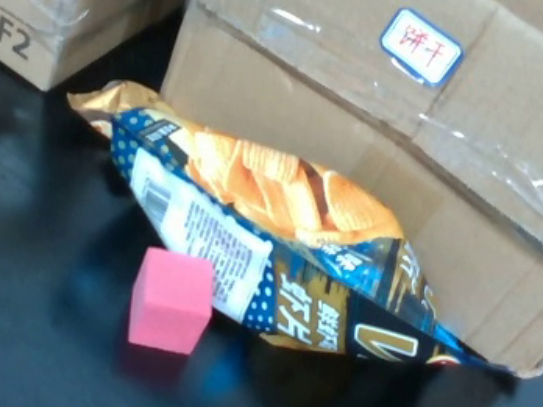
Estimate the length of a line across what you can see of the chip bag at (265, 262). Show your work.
Real span ≈ 9.7 cm
Edges: (236, 321), (315, 164)
Span in pixels = √((315 − 236)² + (321 − 164)²) = 176 px
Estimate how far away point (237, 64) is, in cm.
56.7
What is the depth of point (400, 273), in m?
0.47
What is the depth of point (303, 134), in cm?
56.4
